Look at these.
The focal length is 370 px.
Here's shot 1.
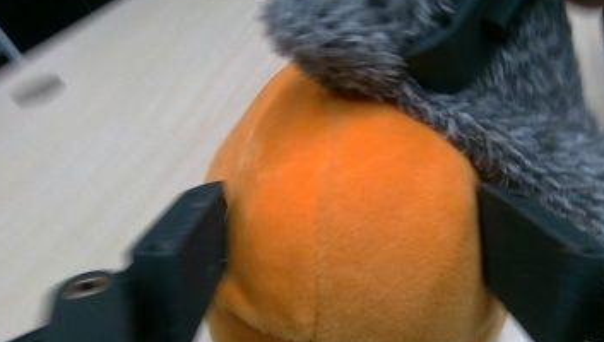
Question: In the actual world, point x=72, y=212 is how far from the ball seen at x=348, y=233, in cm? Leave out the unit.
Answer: 25.4

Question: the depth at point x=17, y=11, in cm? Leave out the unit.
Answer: 158.8

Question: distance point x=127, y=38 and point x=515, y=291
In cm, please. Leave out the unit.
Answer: 49.3

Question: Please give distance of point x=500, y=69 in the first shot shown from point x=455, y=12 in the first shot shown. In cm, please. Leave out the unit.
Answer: 2.1

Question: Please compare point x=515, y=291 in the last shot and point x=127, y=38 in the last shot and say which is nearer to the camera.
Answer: point x=515, y=291 in the last shot

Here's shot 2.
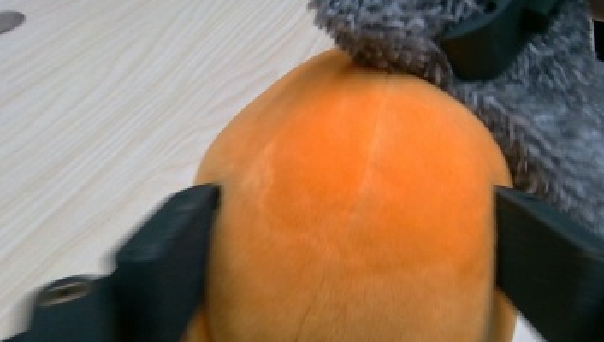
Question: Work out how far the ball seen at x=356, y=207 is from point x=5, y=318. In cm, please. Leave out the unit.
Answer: 19.2

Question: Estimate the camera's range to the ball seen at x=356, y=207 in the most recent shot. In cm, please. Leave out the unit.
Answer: 7.4

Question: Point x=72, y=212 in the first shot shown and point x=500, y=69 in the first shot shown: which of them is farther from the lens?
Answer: point x=72, y=212 in the first shot shown

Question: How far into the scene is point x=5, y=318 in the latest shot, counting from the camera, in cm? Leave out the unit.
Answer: 17.7

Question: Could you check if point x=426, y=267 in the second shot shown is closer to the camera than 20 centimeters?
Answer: yep

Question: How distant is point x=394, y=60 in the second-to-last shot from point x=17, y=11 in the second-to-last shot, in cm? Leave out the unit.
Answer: 202.0

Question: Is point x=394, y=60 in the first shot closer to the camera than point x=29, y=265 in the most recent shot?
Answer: yep

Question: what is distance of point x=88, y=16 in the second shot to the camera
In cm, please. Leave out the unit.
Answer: 36.7

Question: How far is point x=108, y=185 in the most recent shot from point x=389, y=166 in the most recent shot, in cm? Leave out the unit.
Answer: 20.2

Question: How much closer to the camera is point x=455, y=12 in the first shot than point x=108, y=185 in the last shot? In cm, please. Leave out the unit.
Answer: 14.7

